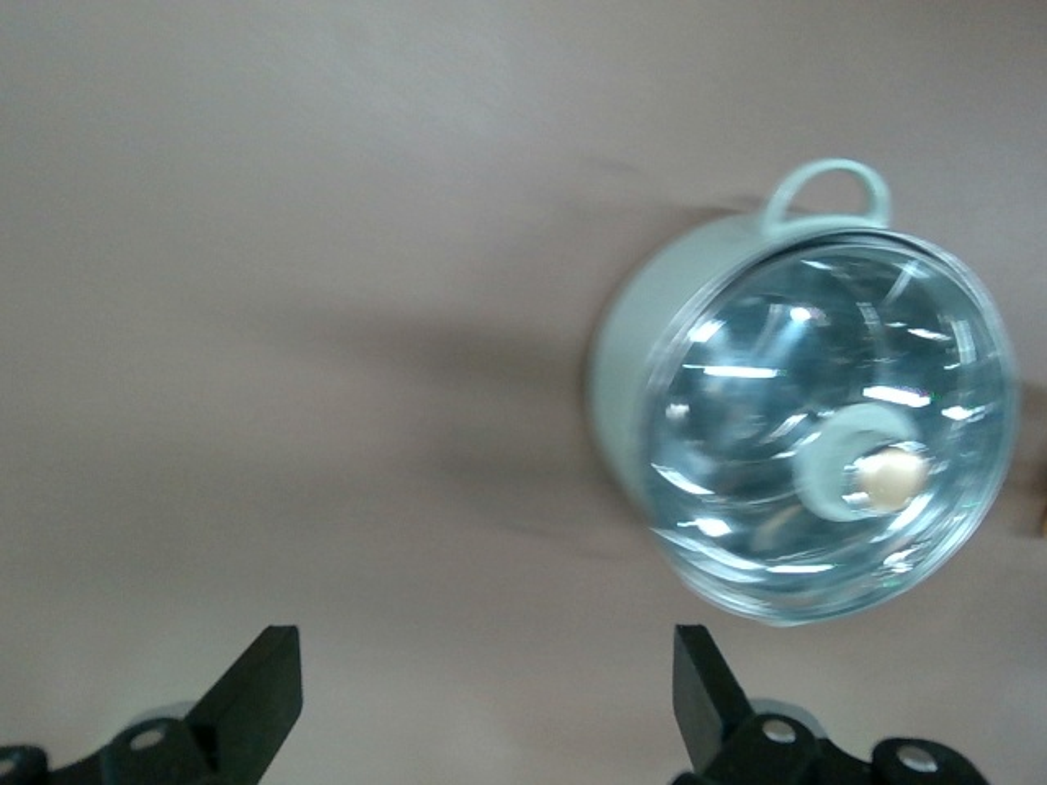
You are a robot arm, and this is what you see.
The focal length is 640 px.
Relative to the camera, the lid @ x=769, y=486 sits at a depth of 15.9 inches.
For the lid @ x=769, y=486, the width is 9.4 inches.
